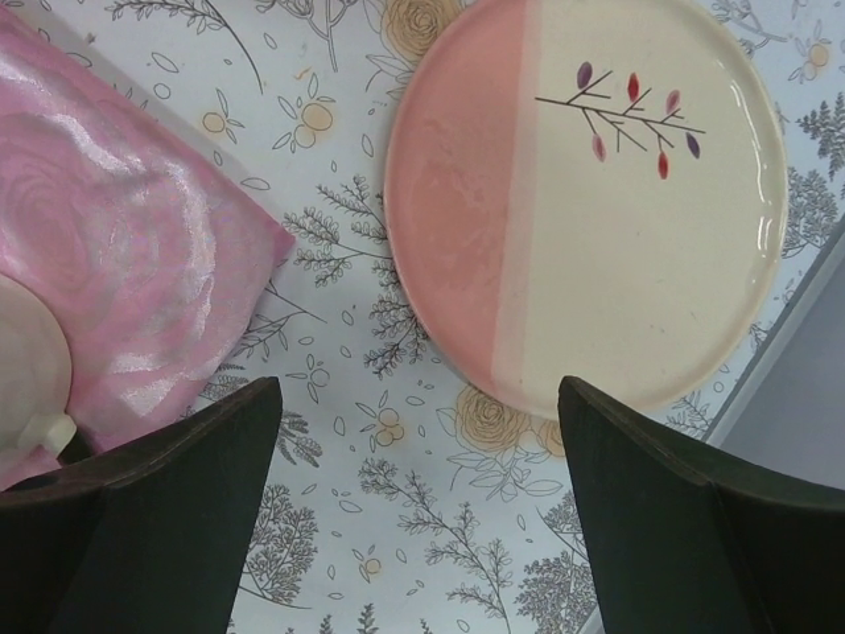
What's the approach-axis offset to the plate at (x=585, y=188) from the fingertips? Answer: 12.9 cm
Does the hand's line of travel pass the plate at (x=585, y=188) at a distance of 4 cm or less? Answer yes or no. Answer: no
